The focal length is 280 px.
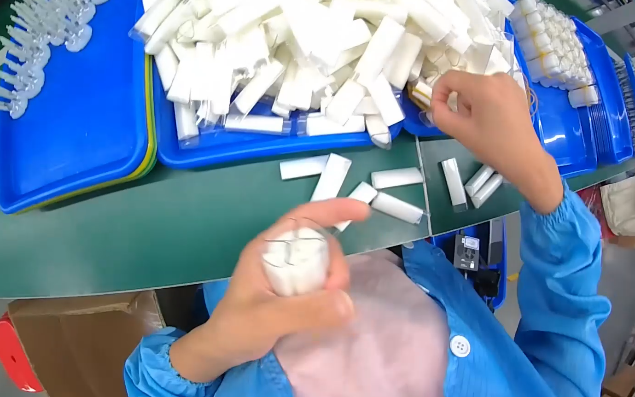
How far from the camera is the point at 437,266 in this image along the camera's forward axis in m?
0.414

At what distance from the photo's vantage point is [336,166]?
0.864 feet

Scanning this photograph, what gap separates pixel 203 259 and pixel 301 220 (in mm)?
163

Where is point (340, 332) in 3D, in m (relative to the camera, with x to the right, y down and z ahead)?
(0.020, 0.111, 0.217)

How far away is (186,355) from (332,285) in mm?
144

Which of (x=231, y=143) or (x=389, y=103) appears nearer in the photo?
(x=389, y=103)

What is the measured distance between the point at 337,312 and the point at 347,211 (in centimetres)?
6.1

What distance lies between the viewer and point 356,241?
30.5cm

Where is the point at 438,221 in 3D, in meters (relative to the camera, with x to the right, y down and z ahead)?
(0.145, 0.026, 0.316)

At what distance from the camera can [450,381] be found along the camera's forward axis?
15.8cm

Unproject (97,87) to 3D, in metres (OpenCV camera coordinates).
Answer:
(-0.228, -0.120, 0.212)

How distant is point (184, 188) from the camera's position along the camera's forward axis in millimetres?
267

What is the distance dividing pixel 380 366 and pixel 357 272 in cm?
15.4

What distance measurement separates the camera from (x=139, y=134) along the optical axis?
207mm

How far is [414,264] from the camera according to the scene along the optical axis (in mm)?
380

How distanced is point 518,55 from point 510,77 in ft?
0.819

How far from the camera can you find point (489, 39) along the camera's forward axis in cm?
20.9

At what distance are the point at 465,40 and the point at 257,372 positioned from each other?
334mm

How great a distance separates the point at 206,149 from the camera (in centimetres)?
25.6
